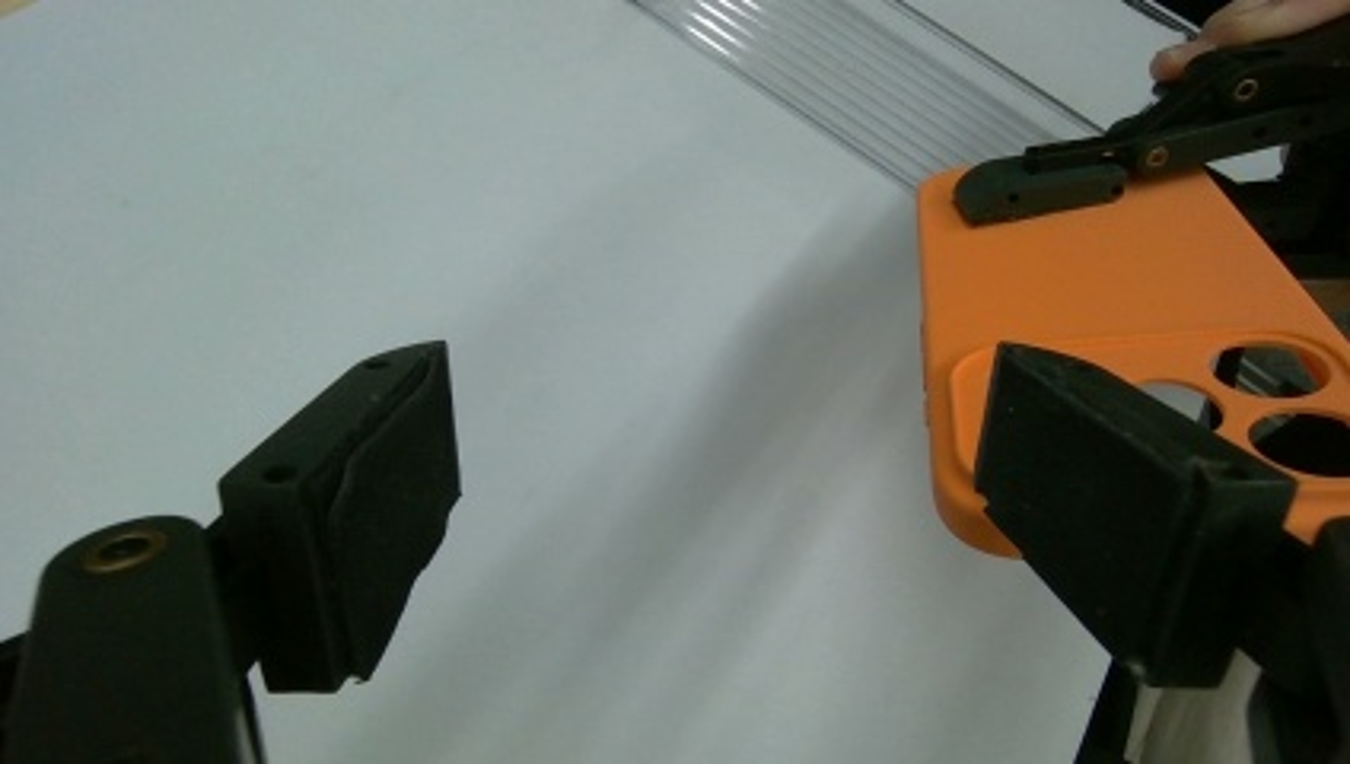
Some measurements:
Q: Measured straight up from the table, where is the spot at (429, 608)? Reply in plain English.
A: It's 0.0 centimetres up.
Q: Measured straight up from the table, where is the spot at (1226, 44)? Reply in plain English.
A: It's 13.9 centimetres up.
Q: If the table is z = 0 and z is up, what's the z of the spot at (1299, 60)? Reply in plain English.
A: Its height is 14.7 centimetres.
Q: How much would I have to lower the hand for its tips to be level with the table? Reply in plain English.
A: I'd estimate 13.4 centimetres.
